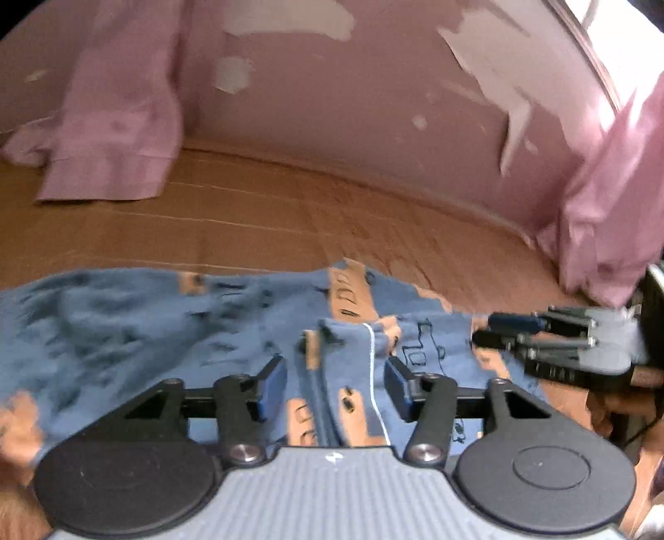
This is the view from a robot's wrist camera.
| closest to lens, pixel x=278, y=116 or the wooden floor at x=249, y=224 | wooden floor at x=249, y=224 |
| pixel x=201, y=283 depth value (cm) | 18.4 |
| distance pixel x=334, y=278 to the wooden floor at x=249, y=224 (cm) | 10.3 |
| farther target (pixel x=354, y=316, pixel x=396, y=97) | pixel x=396, y=97 |
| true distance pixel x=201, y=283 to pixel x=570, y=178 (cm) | 102.2 |
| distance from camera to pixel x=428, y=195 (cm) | 60.5 |
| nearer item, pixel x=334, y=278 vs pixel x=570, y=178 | pixel x=334, y=278 |
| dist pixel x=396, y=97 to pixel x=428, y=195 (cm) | 21.3 |
